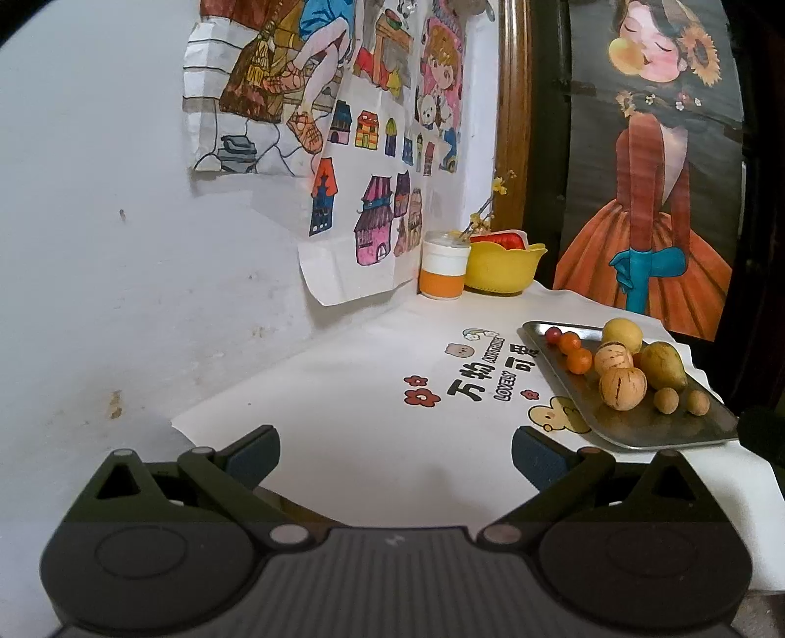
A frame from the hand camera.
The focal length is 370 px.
To slide the white-and-orange jar until it touches the green-yellow pear, which way, right or left, must the white-and-orange jar be pushed as seen in the image?
A. right B. left
Answer: A.
By the rule that equal-sized things look smaller with distance, which of two equal-sized objects at these positions would seem smallest, the white-and-orange jar or the green-yellow pear?
A. the green-yellow pear B. the white-and-orange jar
Answer: B.
After a quarter turn clockwise, is the green-yellow pear below or above the white-and-orange jar?
A. above B. below
Answer: B.
